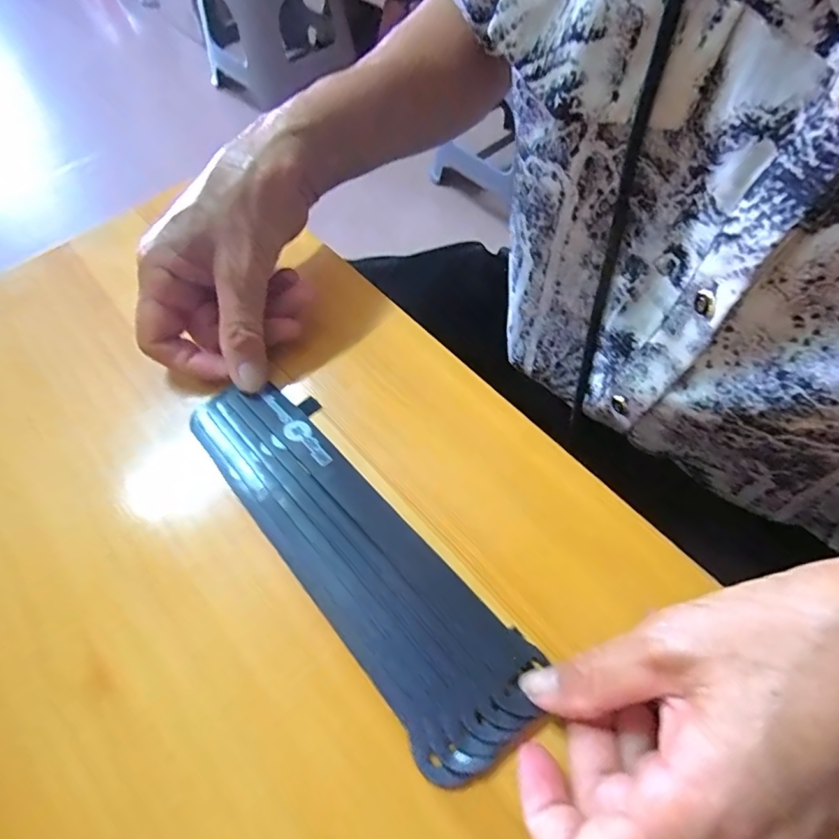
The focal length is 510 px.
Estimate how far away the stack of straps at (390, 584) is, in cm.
22.7
